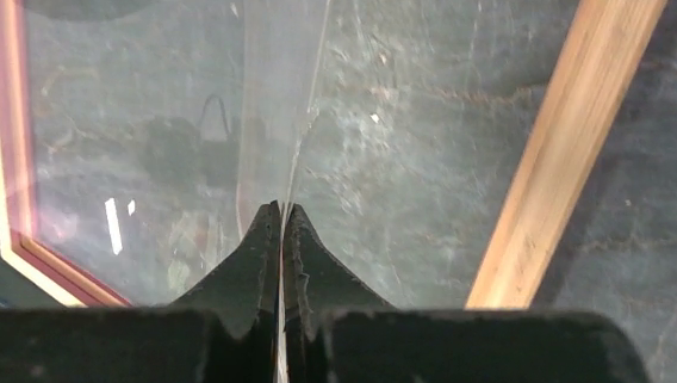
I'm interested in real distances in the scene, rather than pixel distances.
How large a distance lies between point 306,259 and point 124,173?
23.4cm

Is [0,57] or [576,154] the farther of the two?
[0,57]

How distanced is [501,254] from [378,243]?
5.3cm

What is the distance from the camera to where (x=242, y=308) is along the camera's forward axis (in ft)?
0.251

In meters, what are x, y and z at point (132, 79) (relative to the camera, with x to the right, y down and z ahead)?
(-0.112, -0.061, 0.268)

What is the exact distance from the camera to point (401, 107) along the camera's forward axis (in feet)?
0.666

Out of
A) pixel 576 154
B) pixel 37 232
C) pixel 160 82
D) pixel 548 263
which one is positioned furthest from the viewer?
pixel 37 232

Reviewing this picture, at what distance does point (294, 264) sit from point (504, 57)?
119mm

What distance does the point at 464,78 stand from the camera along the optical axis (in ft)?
0.616

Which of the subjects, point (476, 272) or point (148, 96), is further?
point (148, 96)

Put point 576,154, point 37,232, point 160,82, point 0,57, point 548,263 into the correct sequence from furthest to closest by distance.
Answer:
point 37,232 → point 0,57 → point 160,82 → point 548,263 → point 576,154

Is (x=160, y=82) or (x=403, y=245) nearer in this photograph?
(x=403, y=245)

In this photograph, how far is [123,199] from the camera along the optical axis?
12.09 inches

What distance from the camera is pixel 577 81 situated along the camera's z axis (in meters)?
0.161

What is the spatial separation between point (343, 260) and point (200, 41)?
0.405ft

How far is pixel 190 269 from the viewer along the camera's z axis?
298 mm

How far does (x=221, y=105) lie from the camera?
0.802 ft

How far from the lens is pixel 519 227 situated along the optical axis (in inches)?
7.52

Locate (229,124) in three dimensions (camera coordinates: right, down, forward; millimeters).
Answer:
(-53, -33, 247)

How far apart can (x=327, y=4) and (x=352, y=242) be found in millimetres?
104

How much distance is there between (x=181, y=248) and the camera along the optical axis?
0.296 meters

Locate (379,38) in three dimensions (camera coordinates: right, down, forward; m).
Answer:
(0.016, -0.059, 0.197)

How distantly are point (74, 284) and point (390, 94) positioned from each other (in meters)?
0.270
